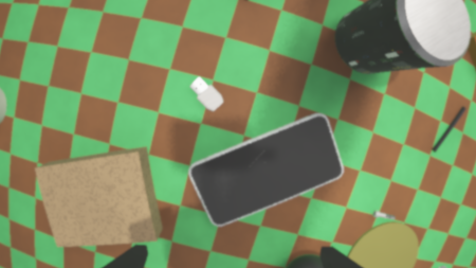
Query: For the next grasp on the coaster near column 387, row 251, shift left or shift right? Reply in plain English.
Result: Right, no doubt.
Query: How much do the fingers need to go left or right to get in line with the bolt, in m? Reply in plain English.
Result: It comes to 0.163 metres to the right.
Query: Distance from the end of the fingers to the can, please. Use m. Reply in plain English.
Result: Around 0.166 metres to the can.
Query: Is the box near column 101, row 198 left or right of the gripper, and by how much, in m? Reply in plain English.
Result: Estimate: 0.125 metres to the left.
